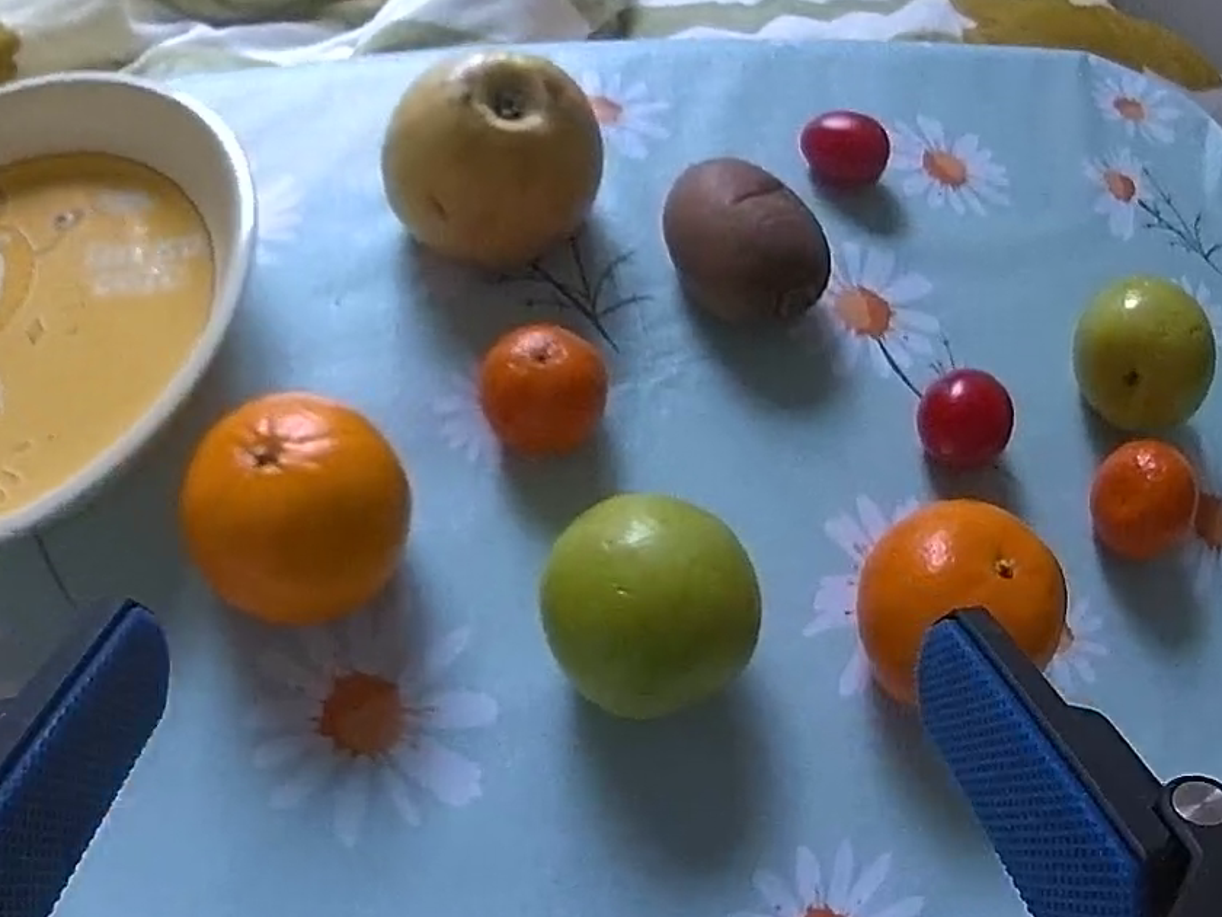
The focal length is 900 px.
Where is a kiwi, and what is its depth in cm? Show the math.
Pixel: (745, 236)
Edge pixels: (676, 268), (813, 217)
Size in the image = √((813 - 676)² + (268 - 217)²) = 146 px
Real size ≈ 4.7 cm
Depth = focal length × real size / size in the image = 900 × 4.7 / 146 = 29.0 cm
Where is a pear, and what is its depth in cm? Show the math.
Pixel: (489, 157)
Edge pixels: (381, 162), (602, 162)
Size in the image = 602 - 381 = 221 px
Real size ≈ 6.9 cm
Depth = focal length × real size / size in the image = 900 × 6.9 / 221 = 28.1 cm
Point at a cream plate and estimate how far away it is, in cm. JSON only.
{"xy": [226, 160], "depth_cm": 27.7}
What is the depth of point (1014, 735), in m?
0.082
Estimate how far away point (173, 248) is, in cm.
28.9
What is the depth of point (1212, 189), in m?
0.348
